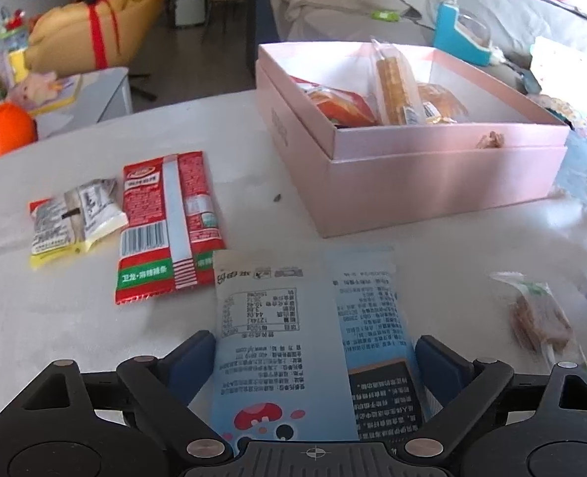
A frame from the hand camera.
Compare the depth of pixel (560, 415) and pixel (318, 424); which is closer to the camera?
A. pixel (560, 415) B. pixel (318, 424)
A. pixel (560, 415)
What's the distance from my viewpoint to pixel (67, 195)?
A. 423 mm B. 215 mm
B. 215 mm
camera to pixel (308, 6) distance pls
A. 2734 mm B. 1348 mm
B. 1348 mm
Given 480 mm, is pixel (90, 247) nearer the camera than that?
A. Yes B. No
A. Yes
